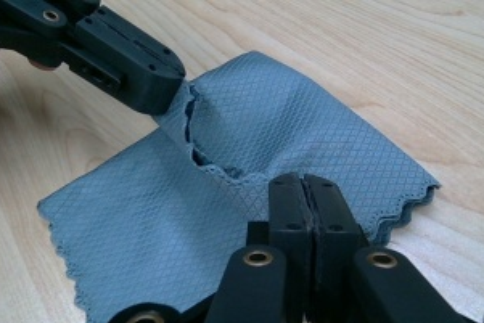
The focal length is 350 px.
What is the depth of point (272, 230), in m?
0.077
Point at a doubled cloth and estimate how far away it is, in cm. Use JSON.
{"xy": [150, 217], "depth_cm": 15.3}
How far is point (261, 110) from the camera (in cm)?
16.3
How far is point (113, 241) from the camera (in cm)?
15.0
